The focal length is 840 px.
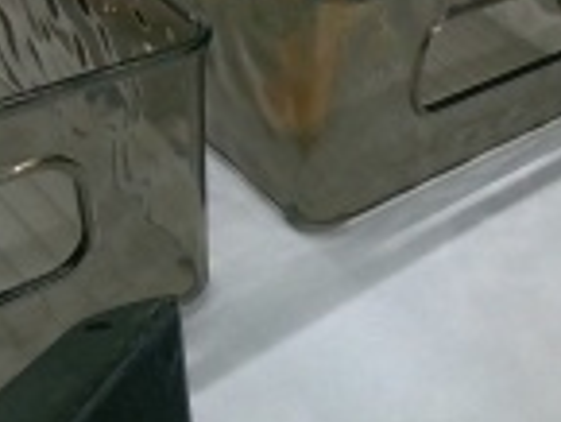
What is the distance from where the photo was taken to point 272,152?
0.808 ft

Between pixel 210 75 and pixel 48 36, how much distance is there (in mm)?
45

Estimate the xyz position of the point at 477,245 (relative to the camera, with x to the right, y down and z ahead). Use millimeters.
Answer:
(60, 10, 250)

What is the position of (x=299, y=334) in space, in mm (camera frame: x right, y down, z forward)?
(6, 33, 221)

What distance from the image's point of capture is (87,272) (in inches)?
7.75

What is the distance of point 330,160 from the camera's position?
234 mm

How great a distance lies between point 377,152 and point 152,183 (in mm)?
74

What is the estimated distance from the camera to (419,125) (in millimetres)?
249

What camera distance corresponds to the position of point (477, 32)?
0.341m

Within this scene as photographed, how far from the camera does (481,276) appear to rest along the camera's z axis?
0.240m

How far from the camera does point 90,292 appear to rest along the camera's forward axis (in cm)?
20.1

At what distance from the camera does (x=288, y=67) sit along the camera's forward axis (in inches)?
8.76

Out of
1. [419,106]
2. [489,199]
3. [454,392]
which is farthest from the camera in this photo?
[489,199]

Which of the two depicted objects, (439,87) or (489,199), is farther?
(439,87)

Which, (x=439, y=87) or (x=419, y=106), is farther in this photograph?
(x=439, y=87)

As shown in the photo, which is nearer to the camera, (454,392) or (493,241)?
(454,392)

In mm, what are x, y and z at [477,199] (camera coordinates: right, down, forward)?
(64, -4, 267)

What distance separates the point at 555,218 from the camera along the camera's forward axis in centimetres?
26.2

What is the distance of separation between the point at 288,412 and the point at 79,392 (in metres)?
0.130

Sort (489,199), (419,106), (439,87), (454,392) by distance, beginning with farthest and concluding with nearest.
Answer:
(439,87) > (489,199) > (419,106) > (454,392)

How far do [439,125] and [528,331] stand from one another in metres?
0.069

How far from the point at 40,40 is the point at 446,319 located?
14.1cm
